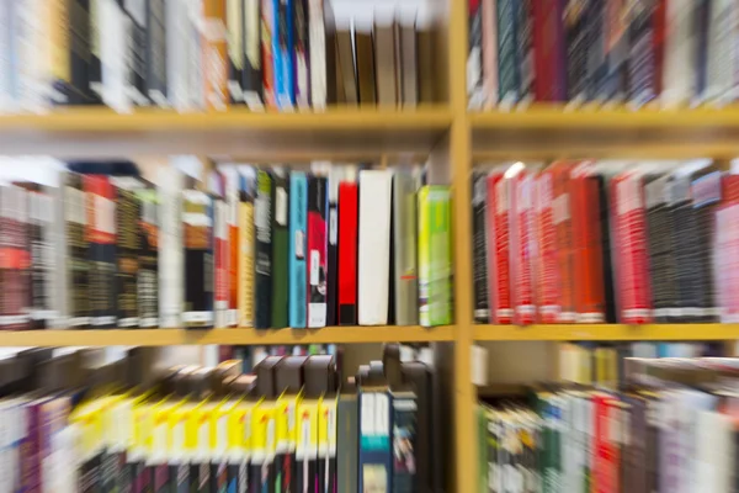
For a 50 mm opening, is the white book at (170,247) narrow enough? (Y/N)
Y.
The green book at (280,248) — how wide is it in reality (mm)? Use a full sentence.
The physical width of the green book at (280,248) comes out to 22 mm.
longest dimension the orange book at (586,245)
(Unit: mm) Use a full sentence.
At its longest, the orange book at (586,245) measures roughly 243 mm.
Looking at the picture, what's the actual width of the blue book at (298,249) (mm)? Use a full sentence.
The blue book at (298,249) is approximately 22 mm in width.
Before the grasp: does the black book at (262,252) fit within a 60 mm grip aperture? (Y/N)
Y.
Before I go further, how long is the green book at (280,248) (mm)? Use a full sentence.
From one end to the other, the green book at (280,248) is roughly 238 mm.
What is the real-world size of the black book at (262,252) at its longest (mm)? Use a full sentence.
The span of the black book at (262,252) along its longest direction is 236 mm.
